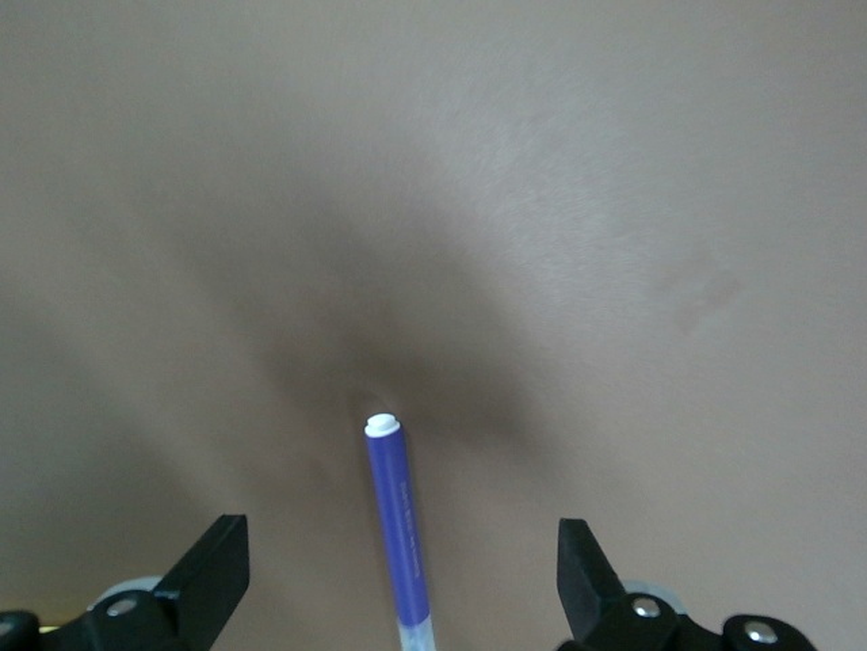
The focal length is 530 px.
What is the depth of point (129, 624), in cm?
9.9
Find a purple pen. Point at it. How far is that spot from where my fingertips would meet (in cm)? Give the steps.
Where the fingertips would meet: pixel (404, 530), depth ≈ 16.4 cm
Purple pen: pixel (386, 446), depth ≈ 22.2 cm
Ahead = object depth − fingertip depth = 22.2 − 16.4 = 5.8 cm
Right of the fingertips ≈ -1.1 cm
Down from the fingertips ≈ -1.4 cm
Total distance = √(ahead² + right² + down²) = √(5.8² + (-1.1)² + (-1.4)²) = 6.1 cm
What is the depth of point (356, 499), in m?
0.234
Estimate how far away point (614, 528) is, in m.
0.229
